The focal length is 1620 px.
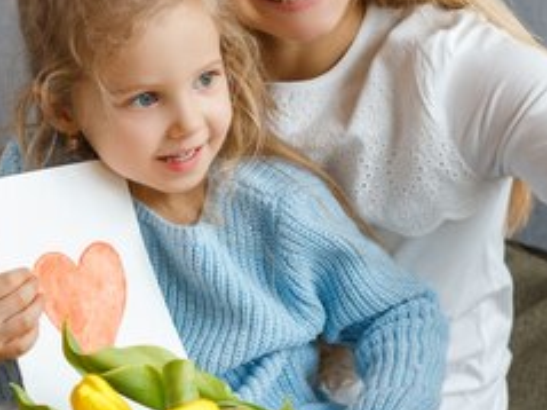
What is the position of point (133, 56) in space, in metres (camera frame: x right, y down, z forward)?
(-0.11, -0.11, 1.24)

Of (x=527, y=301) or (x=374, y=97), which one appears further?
(x=527, y=301)

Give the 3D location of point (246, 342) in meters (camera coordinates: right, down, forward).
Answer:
(-0.02, 0.11, 1.32)

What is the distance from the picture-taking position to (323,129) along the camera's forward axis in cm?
145

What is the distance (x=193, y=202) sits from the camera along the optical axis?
4.52 ft

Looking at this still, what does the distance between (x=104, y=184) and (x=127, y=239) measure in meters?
0.05

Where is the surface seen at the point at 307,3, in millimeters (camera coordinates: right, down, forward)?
(29, -171, 1379)

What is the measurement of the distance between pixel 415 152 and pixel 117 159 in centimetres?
27

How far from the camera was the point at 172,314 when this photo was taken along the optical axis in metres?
1.35

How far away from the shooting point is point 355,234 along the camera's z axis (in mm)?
1369

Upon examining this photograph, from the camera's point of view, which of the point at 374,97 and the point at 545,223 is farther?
the point at 545,223

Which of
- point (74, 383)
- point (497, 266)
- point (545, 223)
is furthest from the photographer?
point (545, 223)

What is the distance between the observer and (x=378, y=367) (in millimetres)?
1309

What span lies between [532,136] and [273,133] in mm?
235

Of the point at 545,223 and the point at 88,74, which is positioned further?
the point at 545,223

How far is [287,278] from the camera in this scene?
134 cm

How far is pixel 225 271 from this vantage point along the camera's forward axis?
1328 millimetres

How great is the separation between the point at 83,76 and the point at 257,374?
0.92 ft

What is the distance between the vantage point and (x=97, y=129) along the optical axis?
130 cm

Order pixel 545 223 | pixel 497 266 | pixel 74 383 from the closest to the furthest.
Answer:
pixel 74 383 → pixel 497 266 → pixel 545 223

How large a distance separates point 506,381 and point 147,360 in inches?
26.0

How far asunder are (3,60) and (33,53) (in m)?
0.70

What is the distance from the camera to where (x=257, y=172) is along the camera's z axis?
1.37 meters
